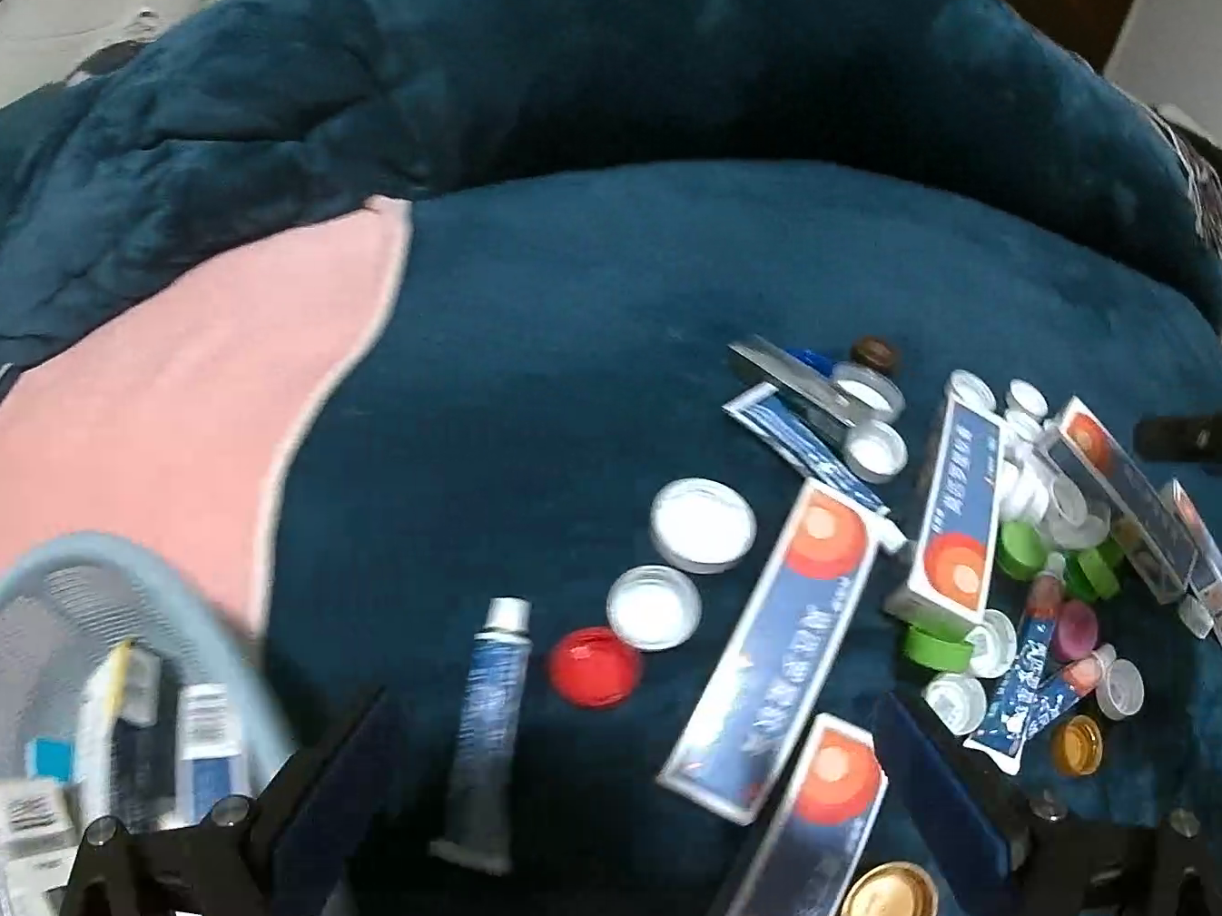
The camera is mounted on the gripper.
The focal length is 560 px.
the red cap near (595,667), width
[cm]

3.0 cm

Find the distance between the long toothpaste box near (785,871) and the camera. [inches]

5.8 in

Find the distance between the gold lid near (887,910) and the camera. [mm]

149 mm

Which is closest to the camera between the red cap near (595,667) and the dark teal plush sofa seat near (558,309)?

the red cap

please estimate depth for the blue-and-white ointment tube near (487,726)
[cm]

17.4 cm

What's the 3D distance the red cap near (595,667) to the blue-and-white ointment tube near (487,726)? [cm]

4.2 cm

